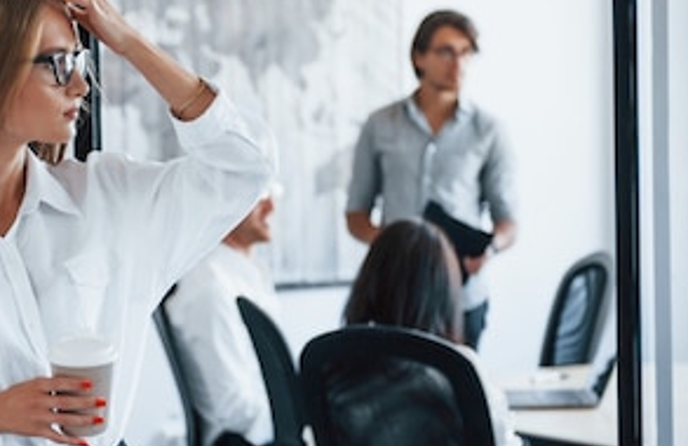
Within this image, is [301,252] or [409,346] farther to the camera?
[301,252]

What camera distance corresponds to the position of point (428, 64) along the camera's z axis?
19.6 ft

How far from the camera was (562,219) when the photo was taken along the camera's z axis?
7175 mm

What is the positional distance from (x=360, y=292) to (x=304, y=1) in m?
2.56

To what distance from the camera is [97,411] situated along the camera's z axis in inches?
90.7

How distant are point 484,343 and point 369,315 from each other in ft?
9.55

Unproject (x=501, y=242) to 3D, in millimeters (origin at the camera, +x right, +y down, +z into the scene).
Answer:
(464, 59, 6079)

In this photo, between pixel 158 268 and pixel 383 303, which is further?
pixel 383 303

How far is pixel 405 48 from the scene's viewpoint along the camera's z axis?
22.4 feet

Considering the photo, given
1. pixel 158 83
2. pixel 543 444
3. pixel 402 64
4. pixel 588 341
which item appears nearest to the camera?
pixel 158 83

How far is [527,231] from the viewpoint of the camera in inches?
280

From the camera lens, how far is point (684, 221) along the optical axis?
2614mm

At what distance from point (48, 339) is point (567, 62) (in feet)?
16.0

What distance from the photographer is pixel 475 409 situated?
3.79 metres

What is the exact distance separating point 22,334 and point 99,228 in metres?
0.18

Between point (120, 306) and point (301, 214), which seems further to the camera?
point (301, 214)

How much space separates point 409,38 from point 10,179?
4383 millimetres

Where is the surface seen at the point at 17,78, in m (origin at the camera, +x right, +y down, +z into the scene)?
(-0.39, -0.17, 2.44)

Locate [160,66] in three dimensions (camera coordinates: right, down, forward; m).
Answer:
(-0.23, -0.19, 2.53)

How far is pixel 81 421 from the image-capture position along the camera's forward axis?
7.54ft

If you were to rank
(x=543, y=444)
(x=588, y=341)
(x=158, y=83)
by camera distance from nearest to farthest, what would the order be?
(x=158, y=83) → (x=543, y=444) → (x=588, y=341)

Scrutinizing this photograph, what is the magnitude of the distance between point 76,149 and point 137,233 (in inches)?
27.3

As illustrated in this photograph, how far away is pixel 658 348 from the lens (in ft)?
8.99
